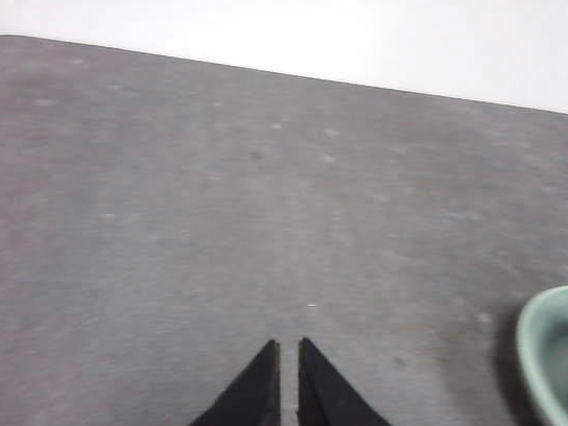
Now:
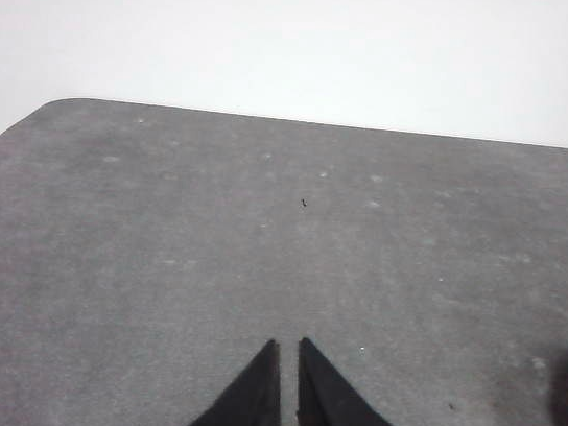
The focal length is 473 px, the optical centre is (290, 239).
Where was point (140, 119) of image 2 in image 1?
[76, 60]
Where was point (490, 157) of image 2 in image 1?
[444, 113]
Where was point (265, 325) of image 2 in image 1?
[212, 281]
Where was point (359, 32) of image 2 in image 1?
out of view
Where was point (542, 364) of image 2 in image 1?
[487, 320]
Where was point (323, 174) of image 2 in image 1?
[275, 126]
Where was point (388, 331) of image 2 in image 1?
[339, 288]
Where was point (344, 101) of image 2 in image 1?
[299, 49]
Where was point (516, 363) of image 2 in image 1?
[463, 319]
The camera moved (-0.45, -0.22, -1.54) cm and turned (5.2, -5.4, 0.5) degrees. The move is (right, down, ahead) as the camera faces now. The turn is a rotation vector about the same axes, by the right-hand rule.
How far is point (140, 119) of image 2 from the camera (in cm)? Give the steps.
Same point in image 1: (76, 60)
Lens distortion: small
With the camera's turn undone = (76, 60) rotated by (-5.2, 5.4, -0.5) degrees = (132, 115)
Parallax in x = 132 − 140 = -8 px, too small to triangulate
Estimated depth ≈ 64.1 cm
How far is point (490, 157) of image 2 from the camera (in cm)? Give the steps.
Same point in image 1: (444, 113)
Lens distortion: small
With the camera's turn undone = (444, 113) rotated by (-5.2, 5.4, -0.5) degrees = (490, 153)
Parallax in y = 153 − 157 = -4 px, too small to triangulate
Estimated depth ≈ 67.8 cm
